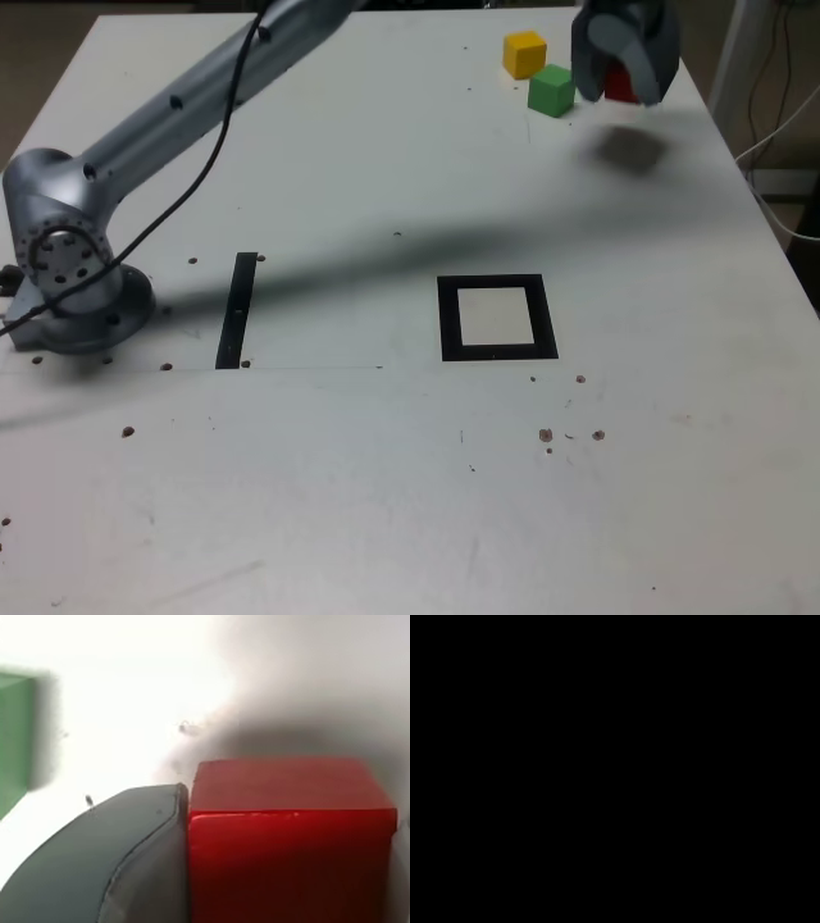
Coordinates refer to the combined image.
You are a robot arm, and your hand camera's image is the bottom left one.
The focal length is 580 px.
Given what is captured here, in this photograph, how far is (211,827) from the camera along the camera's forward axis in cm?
10.4

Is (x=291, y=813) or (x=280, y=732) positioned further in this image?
(x=280, y=732)

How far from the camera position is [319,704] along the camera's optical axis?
0.194m

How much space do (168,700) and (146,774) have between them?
2.6 centimetres

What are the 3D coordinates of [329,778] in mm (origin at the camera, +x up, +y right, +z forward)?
(-2, 26, 122)

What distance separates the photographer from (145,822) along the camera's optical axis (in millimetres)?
105

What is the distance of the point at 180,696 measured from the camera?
19.2 cm

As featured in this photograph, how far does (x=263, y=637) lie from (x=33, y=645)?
7.3cm

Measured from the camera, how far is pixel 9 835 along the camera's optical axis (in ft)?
0.661

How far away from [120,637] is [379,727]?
9.0cm

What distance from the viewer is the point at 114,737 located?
19.5 centimetres

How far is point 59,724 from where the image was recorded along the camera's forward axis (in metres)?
0.193

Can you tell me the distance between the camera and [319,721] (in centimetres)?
19.6

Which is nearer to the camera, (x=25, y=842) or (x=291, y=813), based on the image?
(x=291, y=813)

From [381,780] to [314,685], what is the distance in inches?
1.60

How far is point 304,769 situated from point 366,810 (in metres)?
0.029

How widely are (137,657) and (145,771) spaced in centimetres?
3.8

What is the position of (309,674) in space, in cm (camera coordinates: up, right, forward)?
(3.0, 3.3, 19.2)

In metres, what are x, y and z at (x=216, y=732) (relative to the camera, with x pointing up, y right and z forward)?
(0.012, 0.004, 0.195)

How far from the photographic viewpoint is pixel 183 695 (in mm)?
192
